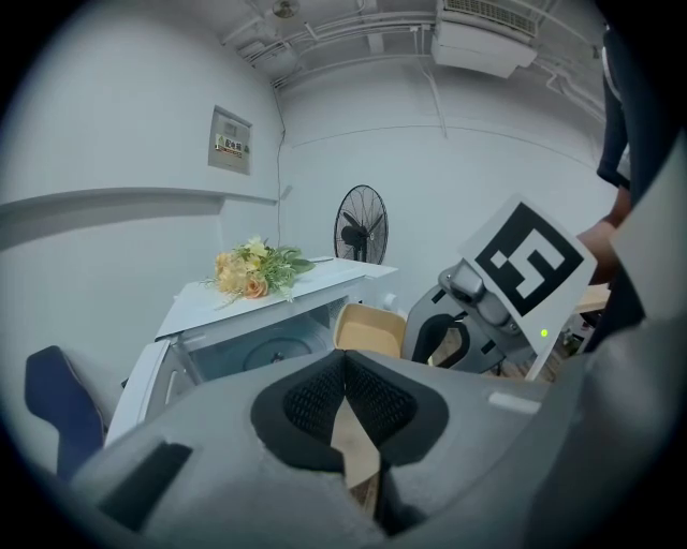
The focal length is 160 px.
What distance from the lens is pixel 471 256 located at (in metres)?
0.10

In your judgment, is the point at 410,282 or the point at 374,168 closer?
the point at 374,168

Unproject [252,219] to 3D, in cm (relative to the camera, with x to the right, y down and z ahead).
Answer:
(-87.0, -50.2, 140.6)

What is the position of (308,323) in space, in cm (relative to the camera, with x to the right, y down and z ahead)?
(-10.7, 16.1, 48.3)

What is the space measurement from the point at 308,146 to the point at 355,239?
48.64 inches

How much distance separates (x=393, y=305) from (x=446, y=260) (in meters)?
1.48

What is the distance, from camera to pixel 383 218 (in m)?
1.48

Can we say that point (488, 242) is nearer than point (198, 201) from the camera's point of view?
Yes

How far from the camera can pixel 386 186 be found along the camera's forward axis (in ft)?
4.76

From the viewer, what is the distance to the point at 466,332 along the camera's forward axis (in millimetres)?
116

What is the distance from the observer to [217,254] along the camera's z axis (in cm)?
114.6

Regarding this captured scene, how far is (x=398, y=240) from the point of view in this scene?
5.124 ft

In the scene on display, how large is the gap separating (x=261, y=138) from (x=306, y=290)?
74.49 inches

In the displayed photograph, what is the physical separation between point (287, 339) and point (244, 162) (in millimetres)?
1562

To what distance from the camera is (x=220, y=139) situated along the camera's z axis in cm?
88.8

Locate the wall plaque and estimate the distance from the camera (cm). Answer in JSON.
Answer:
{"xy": [231, 142], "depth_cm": 99.0}

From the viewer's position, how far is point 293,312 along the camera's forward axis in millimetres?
245

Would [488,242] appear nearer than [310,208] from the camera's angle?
Yes
